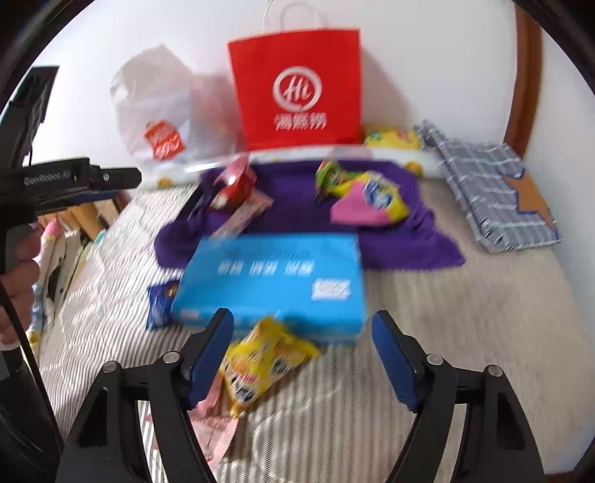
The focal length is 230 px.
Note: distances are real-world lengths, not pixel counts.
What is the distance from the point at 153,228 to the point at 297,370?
1.103ft

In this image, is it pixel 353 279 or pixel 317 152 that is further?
pixel 317 152

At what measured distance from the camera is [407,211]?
259mm

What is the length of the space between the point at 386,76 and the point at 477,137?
29.9 centimetres

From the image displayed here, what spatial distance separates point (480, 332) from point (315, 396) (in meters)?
0.180

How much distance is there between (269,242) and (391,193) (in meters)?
0.154

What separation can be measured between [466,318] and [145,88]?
59.0 cm

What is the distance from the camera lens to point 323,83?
1.037ft

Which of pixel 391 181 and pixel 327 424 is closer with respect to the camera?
pixel 327 424

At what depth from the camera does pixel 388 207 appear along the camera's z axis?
247 mm

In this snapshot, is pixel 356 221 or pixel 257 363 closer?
pixel 257 363

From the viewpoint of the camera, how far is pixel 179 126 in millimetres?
350

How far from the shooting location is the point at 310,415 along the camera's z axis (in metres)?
0.150

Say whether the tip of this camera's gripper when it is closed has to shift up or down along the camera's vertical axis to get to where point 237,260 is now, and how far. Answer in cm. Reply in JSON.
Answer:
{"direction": "up", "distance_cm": 3.0}

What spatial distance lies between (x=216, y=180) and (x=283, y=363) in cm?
32.2

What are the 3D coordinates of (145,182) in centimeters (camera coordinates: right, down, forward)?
(-35.2, -15.9, 41.2)

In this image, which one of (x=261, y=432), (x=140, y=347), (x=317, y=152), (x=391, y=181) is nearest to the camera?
(x=261, y=432)

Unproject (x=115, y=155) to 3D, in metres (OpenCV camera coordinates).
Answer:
(-0.628, -0.327, 0.528)

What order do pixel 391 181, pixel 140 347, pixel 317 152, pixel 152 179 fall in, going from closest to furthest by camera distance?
pixel 140 347, pixel 391 181, pixel 317 152, pixel 152 179

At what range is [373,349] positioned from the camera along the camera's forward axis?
0.605 feet

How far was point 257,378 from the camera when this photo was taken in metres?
0.143

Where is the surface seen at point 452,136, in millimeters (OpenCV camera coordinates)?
(387, -299, 440)

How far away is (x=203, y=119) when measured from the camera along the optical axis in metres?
0.362

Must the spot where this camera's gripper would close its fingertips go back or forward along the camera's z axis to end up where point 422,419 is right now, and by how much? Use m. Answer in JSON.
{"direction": "back", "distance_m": 0.084}

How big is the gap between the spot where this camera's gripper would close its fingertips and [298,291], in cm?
3.7

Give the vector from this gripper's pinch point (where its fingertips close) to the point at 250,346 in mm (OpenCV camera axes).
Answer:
(-35, 26, 13)

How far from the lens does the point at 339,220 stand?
0.796 ft
